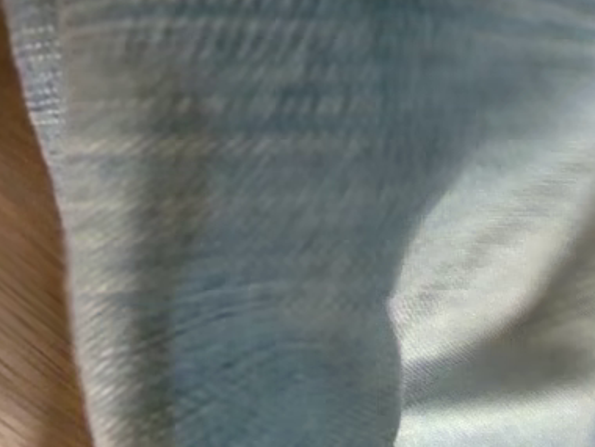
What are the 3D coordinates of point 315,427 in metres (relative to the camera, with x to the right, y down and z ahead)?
(0.003, 0.029, 0.073)

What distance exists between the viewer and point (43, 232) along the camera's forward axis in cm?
9.3

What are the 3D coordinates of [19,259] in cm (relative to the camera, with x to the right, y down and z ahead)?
(-5.2, 0.7, 9.3)

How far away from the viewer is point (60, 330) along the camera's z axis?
102 millimetres

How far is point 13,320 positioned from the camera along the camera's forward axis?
0.317 feet

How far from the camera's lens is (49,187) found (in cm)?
9.1

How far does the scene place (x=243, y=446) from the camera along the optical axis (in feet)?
0.229

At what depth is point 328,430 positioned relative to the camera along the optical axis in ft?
0.233

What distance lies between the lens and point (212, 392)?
67mm

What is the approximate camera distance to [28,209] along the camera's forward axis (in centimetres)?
9.1

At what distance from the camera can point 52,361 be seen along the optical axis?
104 mm
